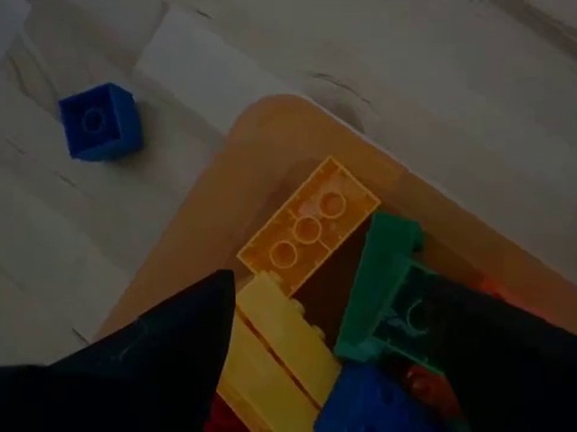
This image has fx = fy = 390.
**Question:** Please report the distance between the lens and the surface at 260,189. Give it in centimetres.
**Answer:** About 20.7 centimetres from the camera.

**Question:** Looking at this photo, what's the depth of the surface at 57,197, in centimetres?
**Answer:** Around 23.3 centimetres.

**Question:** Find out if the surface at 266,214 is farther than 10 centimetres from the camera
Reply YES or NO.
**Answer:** YES

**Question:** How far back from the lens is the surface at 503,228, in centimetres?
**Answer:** That's 18.2 centimetres.

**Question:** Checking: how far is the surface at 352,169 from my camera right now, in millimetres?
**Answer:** It's roughly 197 millimetres from the lens.

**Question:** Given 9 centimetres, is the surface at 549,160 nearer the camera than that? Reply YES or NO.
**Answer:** NO

